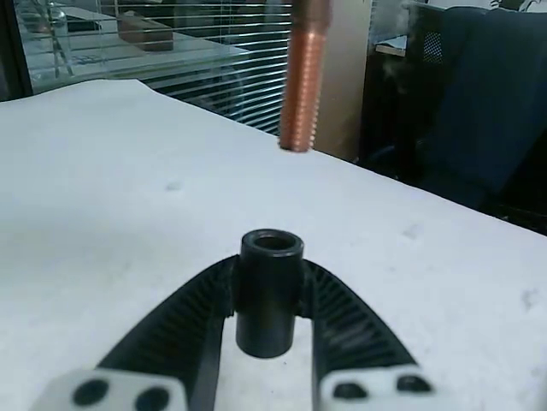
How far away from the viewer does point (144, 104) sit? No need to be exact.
It's roughly 59 cm from the lens.

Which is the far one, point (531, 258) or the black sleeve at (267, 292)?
It's point (531, 258).

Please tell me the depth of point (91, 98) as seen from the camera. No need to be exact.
That's 59 cm.

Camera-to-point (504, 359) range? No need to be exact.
Its depth is about 26 cm.

